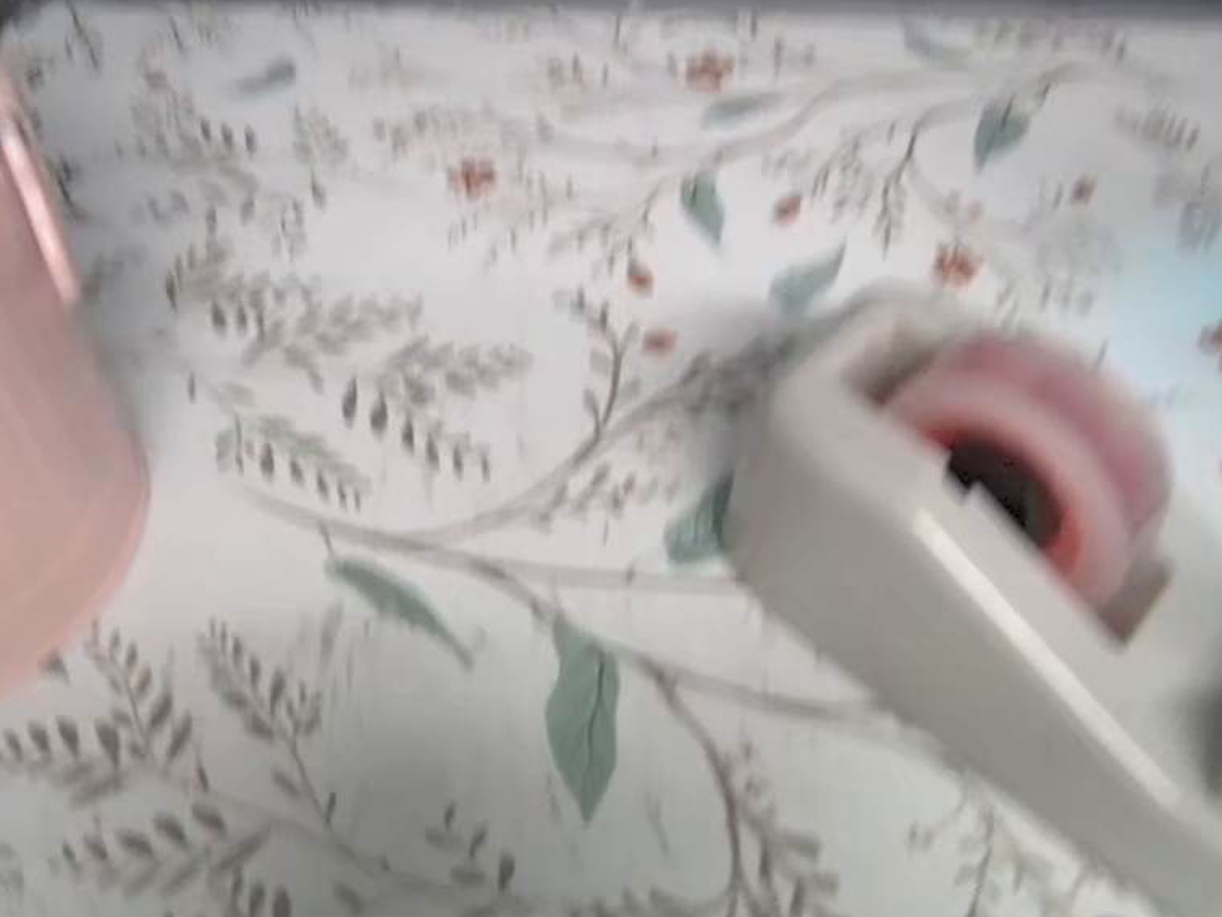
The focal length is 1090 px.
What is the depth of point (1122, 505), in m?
0.185
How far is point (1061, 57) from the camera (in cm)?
36.1
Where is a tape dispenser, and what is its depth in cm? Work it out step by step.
Position in the image: (965, 531)
Opposite edges: (944, 743), (1166, 465)
Span in pixels = sqrt((1166 - 944)**2 + (743 - 465)**2) = 356 px
Real span ~ 6.4 cm
Depth = focal length * real span / span in pixels = 1090 * 6.4 / 356 = 19.6 cm
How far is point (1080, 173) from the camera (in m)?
0.324
